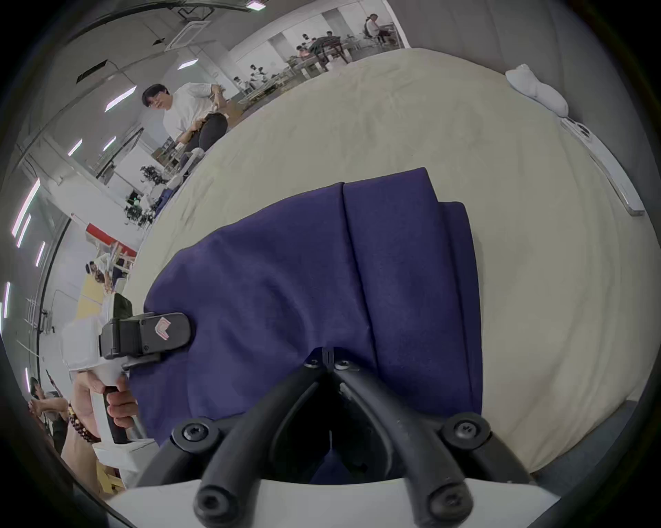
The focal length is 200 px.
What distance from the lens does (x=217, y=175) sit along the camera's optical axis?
41.4 cm

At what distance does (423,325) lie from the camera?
0.09m

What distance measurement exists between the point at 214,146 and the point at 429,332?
3.896 feet

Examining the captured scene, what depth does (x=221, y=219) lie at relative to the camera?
0.27 meters

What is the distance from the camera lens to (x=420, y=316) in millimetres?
88

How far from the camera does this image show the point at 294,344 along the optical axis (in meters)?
0.12

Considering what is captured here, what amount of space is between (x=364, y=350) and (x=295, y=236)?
0.281 feet

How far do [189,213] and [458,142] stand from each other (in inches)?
21.20

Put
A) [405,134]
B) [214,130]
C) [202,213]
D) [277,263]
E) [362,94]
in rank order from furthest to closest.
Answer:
[214,130] → [202,213] → [362,94] → [405,134] → [277,263]

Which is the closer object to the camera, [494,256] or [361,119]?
[494,256]

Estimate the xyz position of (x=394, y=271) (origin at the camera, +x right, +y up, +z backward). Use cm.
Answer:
(3.3, -0.3, -9.8)

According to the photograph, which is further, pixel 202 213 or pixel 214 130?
pixel 214 130

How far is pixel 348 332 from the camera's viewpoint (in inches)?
4.07

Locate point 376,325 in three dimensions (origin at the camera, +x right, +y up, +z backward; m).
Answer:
(0.024, -0.032, -0.098)

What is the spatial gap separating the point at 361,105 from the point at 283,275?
297 millimetres

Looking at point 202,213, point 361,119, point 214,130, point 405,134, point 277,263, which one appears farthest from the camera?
point 214,130

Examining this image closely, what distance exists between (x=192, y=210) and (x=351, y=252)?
1.503ft

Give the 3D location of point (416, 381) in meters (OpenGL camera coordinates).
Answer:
(0.044, -0.059, -0.082)

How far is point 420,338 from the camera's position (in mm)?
86

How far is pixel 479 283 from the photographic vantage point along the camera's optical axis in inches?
3.57

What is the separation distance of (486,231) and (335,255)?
9.9cm

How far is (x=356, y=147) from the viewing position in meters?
0.19

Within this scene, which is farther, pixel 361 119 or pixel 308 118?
pixel 308 118
